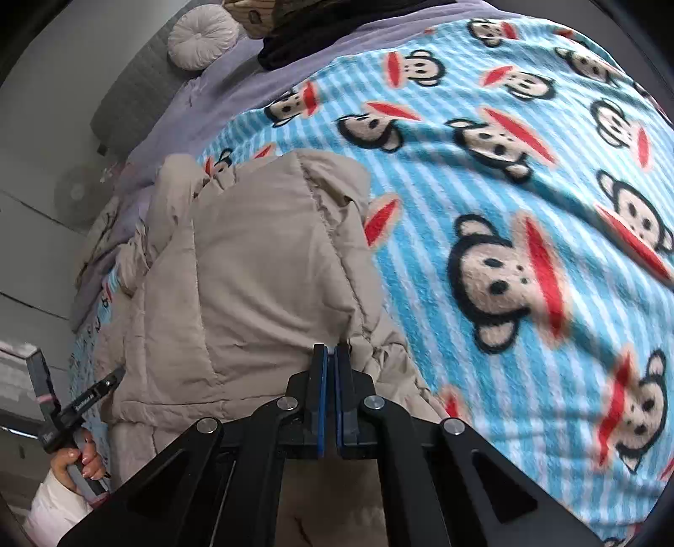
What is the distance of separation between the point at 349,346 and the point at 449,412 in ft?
0.216

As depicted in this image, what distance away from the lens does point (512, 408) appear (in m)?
0.096

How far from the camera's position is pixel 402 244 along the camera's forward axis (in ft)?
0.484

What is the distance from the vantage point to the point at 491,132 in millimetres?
130

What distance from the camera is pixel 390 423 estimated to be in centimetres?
6.6

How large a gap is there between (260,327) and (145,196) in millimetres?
564

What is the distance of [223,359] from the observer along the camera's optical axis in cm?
12.9

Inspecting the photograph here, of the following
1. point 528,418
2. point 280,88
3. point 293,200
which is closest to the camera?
point 528,418

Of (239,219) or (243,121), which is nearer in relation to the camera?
(239,219)

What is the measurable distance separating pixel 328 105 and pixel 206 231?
16.1 cm

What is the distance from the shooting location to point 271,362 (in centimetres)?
11.9

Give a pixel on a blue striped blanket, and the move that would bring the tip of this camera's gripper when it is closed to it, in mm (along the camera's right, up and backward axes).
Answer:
(526, 210), offset (113, 81, 13)

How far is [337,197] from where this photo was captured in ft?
0.443

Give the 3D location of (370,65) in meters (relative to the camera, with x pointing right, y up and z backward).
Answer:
(0.039, 0.224, -0.189)

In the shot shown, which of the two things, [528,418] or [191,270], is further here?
[191,270]

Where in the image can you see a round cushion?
(202, 38)

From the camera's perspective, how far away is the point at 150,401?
154 mm

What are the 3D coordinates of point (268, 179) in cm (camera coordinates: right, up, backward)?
(-4.0, 6.9, -15.2)

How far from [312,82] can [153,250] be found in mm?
242
